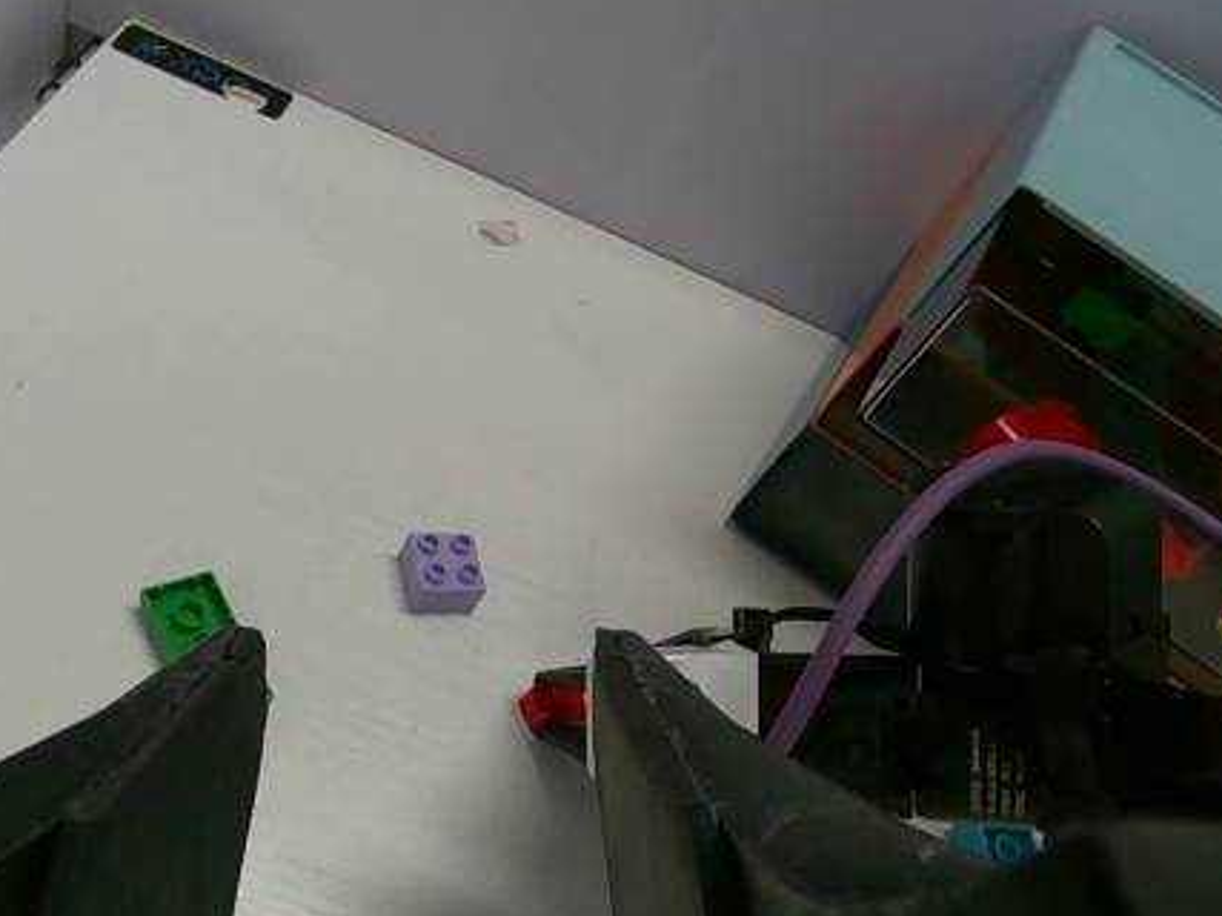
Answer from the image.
**Question:** Loading items starting from the right side of the image, is the lavender cube @ column 445, row 585 loaded after or before the green brick @ column 184, row 614?
**Answer:** before

**Question:** Which would a vertical shutter slit moving right-to-left across the frame expose last, the lavender cube @ column 445, row 585 or the green brick @ column 184, row 614?
**Answer:** the green brick

